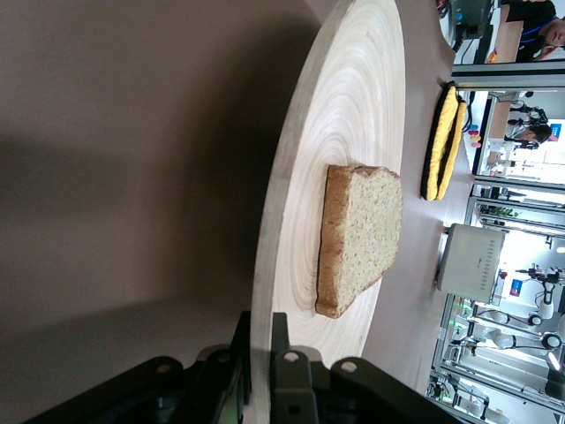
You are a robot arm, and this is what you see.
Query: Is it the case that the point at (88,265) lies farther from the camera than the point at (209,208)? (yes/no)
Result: no
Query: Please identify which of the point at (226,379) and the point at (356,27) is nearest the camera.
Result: the point at (226,379)
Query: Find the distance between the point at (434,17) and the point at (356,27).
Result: 439 millimeters
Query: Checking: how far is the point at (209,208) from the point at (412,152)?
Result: 465 millimeters
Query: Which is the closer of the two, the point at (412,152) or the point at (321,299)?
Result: the point at (321,299)
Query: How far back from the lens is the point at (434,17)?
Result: 533 millimeters
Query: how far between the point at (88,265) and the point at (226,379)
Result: 79 millimeters
